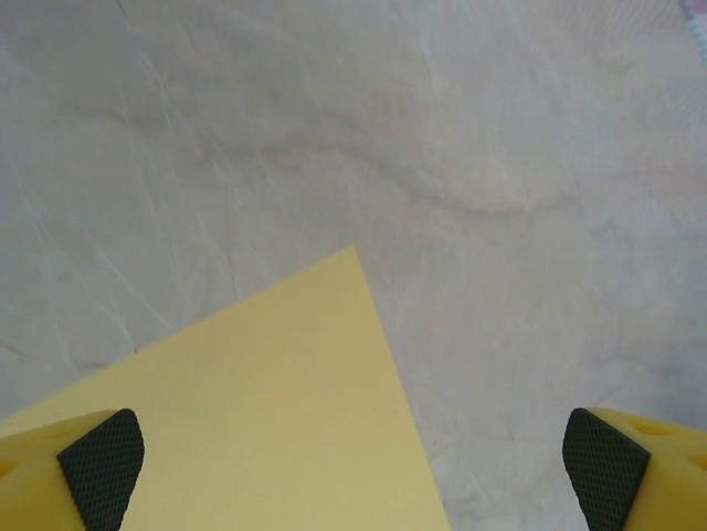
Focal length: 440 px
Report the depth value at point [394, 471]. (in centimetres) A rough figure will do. 24 centimetres
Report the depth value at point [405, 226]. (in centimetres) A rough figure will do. 24 centimetres
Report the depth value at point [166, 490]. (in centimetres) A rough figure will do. 17 centimetres
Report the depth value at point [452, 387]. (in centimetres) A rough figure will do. 26 centimetres
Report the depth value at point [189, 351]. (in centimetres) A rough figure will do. 17 centimetres
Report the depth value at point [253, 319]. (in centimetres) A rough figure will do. 19 centimetres
